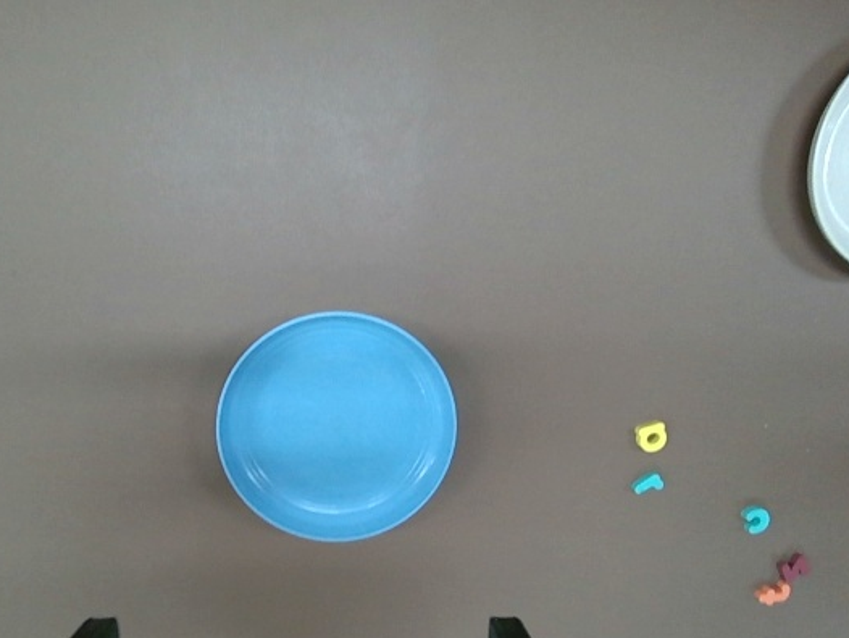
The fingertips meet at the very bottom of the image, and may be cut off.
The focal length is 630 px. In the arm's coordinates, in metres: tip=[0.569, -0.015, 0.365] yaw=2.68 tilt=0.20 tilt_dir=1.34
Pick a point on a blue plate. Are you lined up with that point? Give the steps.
Blue plate: pixel (334, 428)
Going straight down, the gripper lands at: (312, 348)
Offset right in the picture ≈ 0.017 m
Offset up in the picture ≈ -0.071 m
Picture right, in the arm's axes = (cos(yaw), sin(yaw)) = (cos(2.68), sin(2.68)) = (-0.895, 0.445)
Picture up, in the arm's axes = (-sin(yaw), cos(yaw)) = (-0.445, -0.895)
Move = offset right × picture right + offset up × picture up = 0.017 × (-0.895, 0.445) + (-0.071) × (-0.445, -0.895) = (0.016, 0.071) m
Goal = tip + move = (0.569, -0.015) + (0.016, 0.071) = (0.585, 0.056) m
Distance to move = √(0.016² + 0.071²) = 0.073 m
Lined up (within 0.02 m)? 0.073 ≥ 0.02, so no
